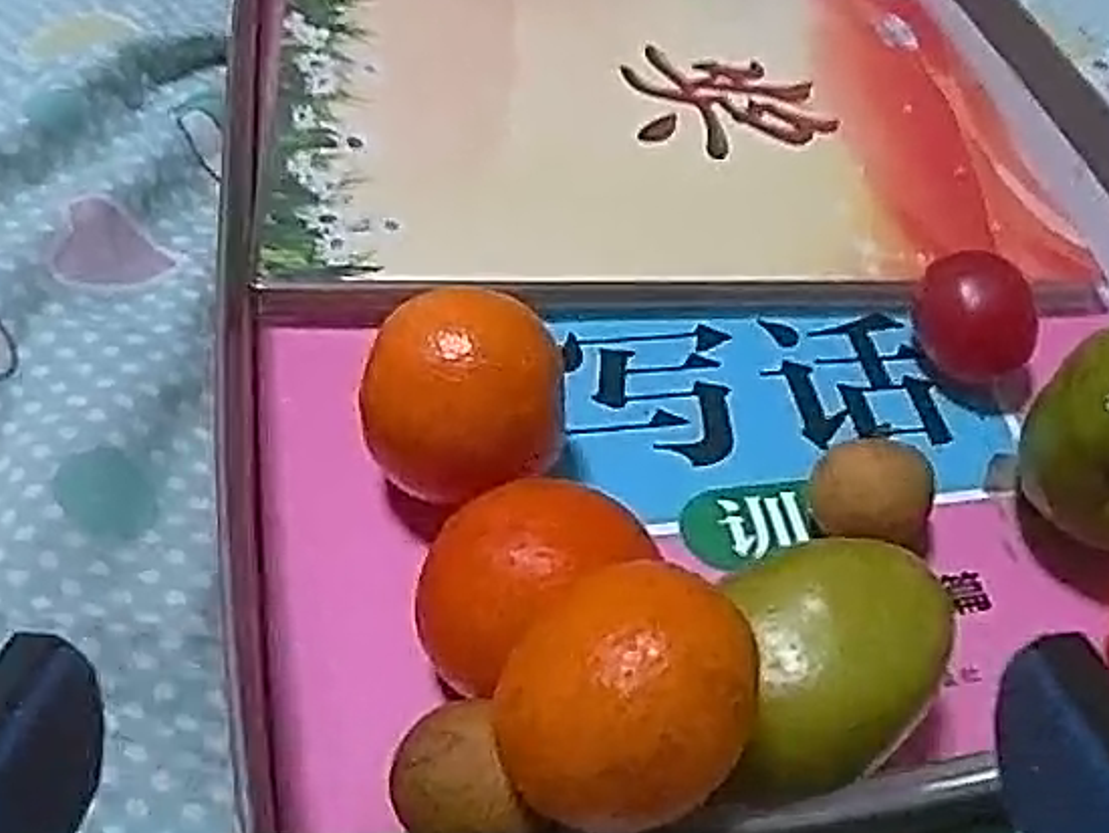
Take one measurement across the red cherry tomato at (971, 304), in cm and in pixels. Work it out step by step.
Real size ≈ 2.9 cm
Edge pixels: (956, 254), (995, 381)
Size in the image = √((995 − 956)² + (381 − 254)²) = 133 px
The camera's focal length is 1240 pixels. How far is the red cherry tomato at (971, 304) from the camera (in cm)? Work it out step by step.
Depth = focal length × real size ÷ size in the image = 1240 × 2.9 ÷ 133 = 27.0 cm
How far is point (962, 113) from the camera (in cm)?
34.2
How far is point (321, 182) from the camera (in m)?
0.284
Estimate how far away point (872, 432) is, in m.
0.257
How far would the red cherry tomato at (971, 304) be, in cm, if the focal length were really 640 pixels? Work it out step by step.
Depth = focal length × real size ÷ size in the image = 640 × 2.9 ÷ 133 = 14.0 cm
